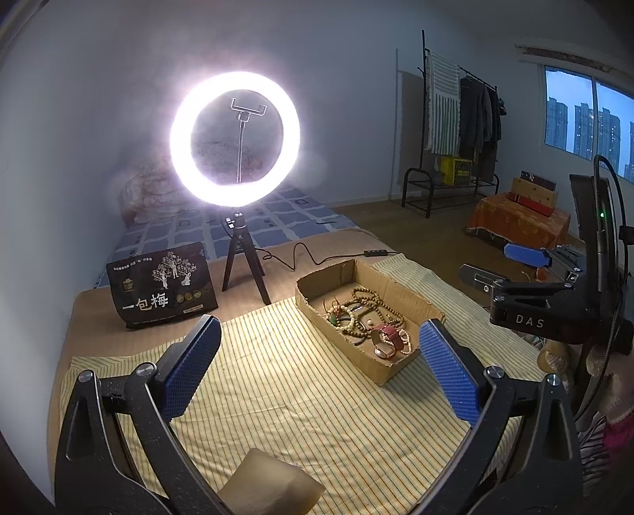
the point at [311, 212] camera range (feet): 4
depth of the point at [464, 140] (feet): 7
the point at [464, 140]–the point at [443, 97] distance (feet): 2
